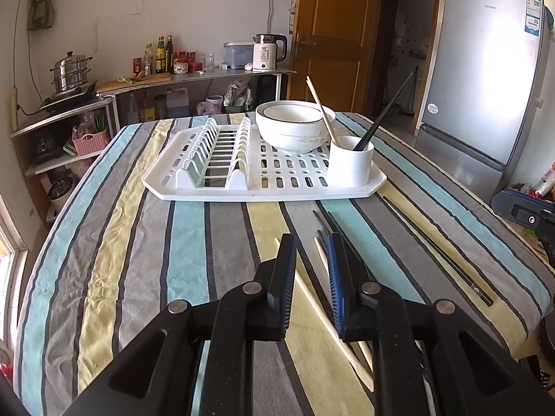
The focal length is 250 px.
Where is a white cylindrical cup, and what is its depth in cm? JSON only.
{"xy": [348, 167], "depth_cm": 36.3}
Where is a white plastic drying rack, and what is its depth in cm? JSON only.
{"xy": [209, 163], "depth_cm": 40.8}
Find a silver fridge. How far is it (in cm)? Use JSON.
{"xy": [488, 73], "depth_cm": 76.3}
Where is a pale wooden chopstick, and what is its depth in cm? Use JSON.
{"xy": [333, 134], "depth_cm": 38.5}
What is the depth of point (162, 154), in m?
0.393
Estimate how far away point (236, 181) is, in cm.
33.3
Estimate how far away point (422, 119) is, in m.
1.111
